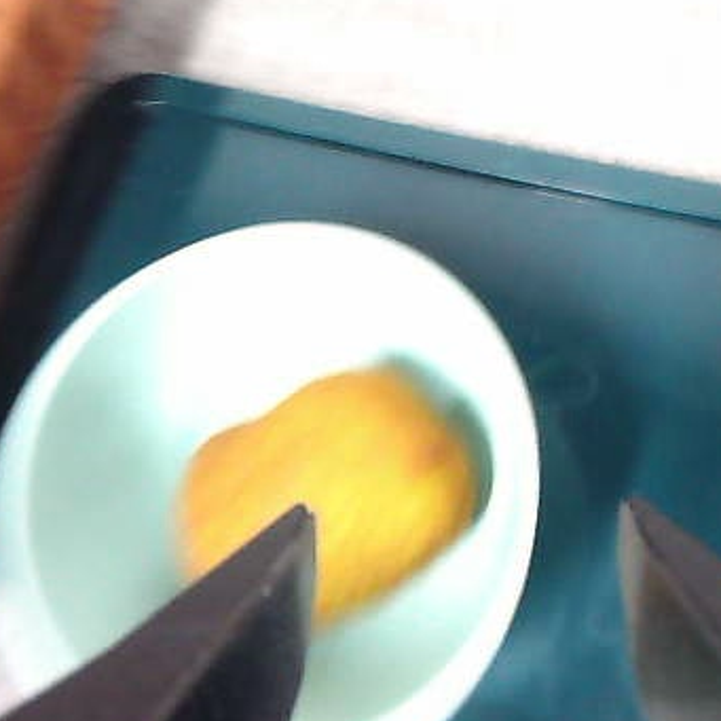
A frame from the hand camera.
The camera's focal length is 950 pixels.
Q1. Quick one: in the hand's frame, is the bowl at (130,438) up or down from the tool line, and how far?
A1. 46 mm down

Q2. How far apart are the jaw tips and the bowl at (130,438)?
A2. approximately 144 mm

